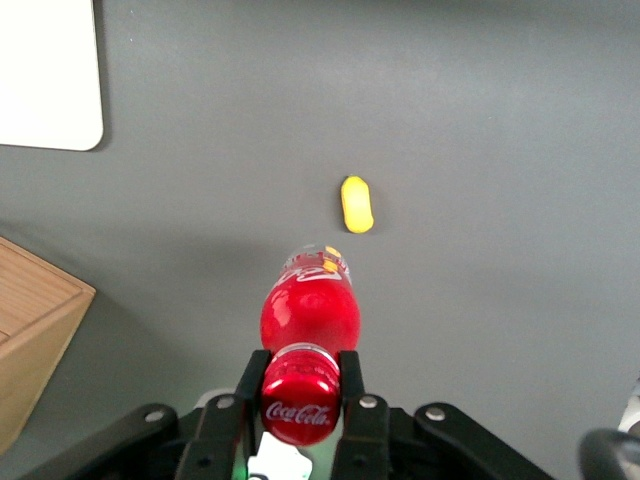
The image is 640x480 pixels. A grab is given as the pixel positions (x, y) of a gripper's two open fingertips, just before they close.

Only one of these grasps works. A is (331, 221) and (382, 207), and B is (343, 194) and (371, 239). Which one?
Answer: A

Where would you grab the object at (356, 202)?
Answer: [[335, 206], [374, 200]]

